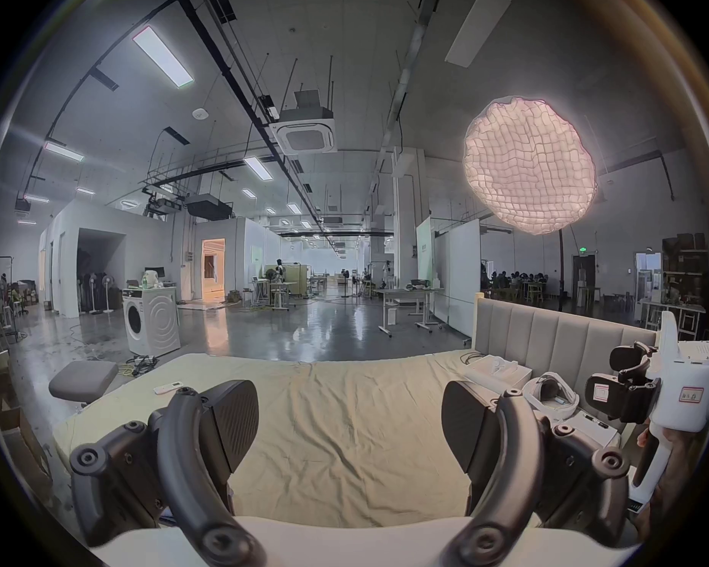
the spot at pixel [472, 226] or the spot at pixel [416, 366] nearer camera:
spot at pixel [416, 366]
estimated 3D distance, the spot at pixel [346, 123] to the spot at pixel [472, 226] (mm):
4341
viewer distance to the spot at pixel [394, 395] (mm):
827
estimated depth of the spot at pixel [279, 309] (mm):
5622
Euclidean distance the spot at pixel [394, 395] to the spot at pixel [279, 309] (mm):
5288
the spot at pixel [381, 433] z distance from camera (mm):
585
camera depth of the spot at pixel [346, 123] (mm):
4726
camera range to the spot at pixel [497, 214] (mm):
1195
